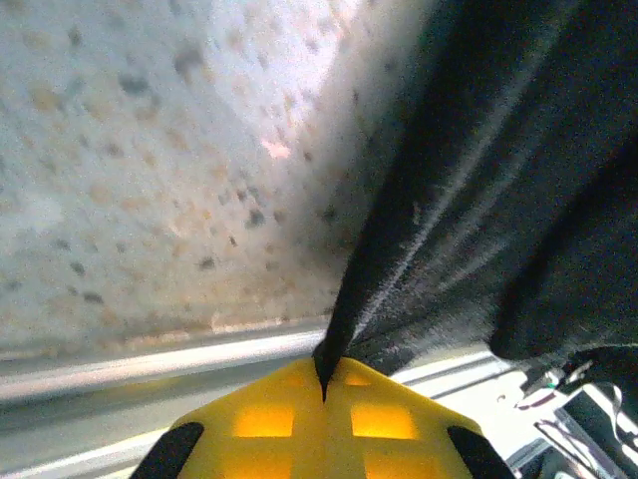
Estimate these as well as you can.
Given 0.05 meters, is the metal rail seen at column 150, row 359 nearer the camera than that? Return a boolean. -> False
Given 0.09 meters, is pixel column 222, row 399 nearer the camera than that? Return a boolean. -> True
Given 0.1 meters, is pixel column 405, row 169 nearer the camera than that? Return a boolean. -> True
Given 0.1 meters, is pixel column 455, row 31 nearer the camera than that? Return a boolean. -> True
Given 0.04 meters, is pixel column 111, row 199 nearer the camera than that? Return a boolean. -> False
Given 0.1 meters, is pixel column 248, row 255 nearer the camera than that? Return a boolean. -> True
